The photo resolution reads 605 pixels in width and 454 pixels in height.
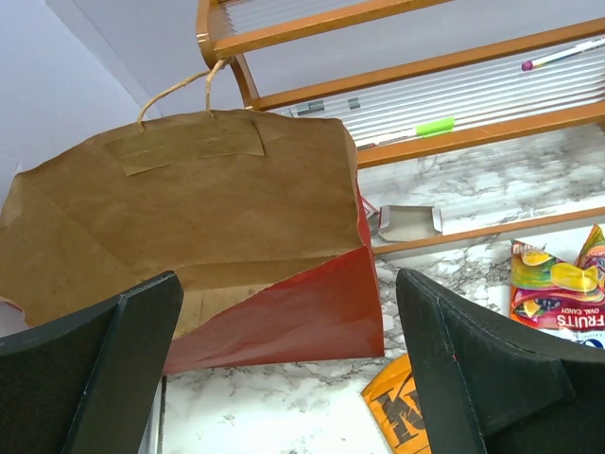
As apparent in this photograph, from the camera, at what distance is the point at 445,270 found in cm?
47.9

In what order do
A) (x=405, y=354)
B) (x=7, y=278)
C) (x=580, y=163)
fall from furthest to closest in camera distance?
1. (x=580, y=163)
2. (x=405, y=354)
3. (x=7, y=278)

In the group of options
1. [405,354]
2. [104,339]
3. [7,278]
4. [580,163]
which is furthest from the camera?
[580,163]

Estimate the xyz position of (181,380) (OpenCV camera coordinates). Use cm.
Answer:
(-16.2, 19.2, 47.6)

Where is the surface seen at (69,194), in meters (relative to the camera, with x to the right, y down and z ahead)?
(-0.234, -0.037, 0.363)

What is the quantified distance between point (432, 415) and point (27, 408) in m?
0.101

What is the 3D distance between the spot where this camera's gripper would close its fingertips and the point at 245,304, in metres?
0.086

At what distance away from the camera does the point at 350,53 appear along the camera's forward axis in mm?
512

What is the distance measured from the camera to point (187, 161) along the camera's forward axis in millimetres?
370

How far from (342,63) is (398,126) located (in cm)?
17.4

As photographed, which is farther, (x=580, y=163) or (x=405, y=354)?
(x=580, y=163)

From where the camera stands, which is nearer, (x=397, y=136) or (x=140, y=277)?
(x=397, y=136)

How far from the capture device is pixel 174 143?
35.5 cm

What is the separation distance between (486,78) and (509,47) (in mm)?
56

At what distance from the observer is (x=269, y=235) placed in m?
0.450

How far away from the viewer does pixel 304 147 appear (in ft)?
1.127

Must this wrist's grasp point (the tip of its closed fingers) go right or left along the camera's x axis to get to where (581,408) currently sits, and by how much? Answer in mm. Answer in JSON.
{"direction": "right", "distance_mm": 48}

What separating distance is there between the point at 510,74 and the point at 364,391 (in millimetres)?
395

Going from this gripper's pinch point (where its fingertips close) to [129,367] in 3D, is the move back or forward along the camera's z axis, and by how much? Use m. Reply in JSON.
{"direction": "back", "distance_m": 0.045}

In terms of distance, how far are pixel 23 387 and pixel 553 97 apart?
47.8 centimetres

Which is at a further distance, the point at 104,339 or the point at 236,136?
the point at 236,136

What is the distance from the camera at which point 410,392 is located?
0.407 m

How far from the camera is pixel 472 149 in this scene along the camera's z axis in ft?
1.841

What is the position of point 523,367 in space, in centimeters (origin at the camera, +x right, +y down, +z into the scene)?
(3.8, 2.4, 6.5)

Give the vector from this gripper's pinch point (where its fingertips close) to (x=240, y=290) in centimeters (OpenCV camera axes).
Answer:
(-7.9, 5.9, 33.9)

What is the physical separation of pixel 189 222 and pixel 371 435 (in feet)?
1.037

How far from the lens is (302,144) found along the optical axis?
13.45 inches
